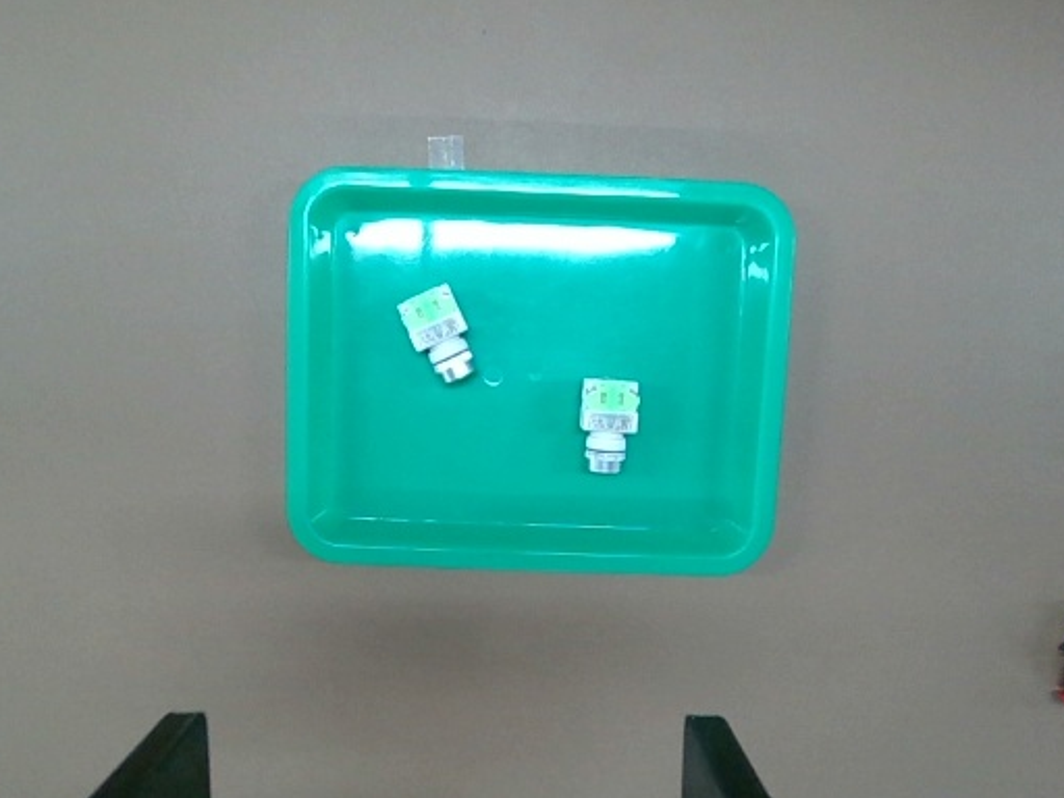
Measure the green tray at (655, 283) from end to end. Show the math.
True span ≈ 32.7 cm
Edge pixels: (290, 363), (784, 381)
Span in pixels = √((784 − 290)² + (381 − 363)²) = 494 px
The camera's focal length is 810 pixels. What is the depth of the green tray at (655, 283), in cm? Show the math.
Distance = focal length × true span ÷ span in pixels = 810 × 32.7 ÷ 494 = 53.6 cm
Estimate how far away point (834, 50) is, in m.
0.539
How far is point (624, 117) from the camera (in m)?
0.543
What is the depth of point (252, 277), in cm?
55.2
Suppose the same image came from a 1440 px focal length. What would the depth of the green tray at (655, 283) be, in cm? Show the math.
Distance = focal length × true span ÷ span in pixels = 1440 × 32.7 ÷ 494 = 95.3 cm
